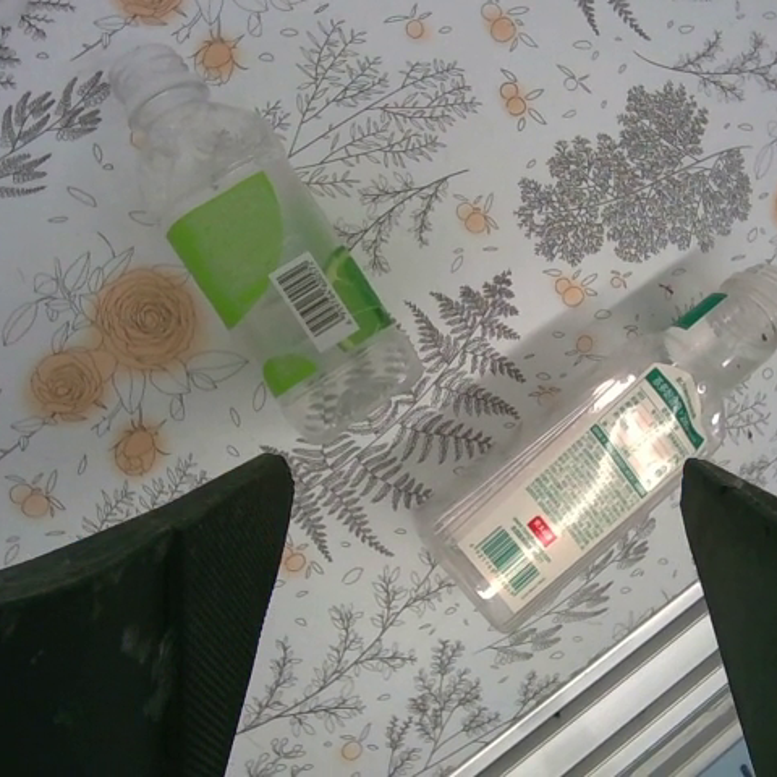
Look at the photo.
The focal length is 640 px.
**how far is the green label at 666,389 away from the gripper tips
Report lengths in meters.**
0.134

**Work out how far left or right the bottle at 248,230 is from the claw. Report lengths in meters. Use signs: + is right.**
-0.085

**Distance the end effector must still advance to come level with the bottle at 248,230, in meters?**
0.106

